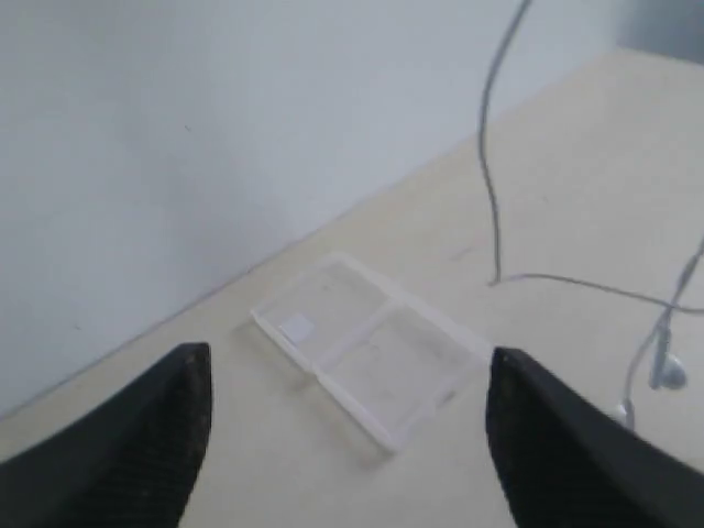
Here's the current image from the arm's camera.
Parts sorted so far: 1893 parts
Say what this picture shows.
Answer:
It shows a gripper's view of a pale divided tray on a tan surface, with grey cables to the right and a pale wall behind.
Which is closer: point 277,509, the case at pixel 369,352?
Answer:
point 277,509
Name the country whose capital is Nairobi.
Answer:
Nairobi is the capital of Kenya.
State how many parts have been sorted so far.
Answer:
1893 parts
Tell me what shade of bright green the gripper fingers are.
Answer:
They aren't green; they're black.
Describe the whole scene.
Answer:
A shallow, pale translucent tray with two compartments sits on a light tan surface beside a pale wall. Thin grey cables hang and curl on the right side, and a blurry grey shape shows in the top right corner. Two dark gripper fingers reach in from the bottom of the view.
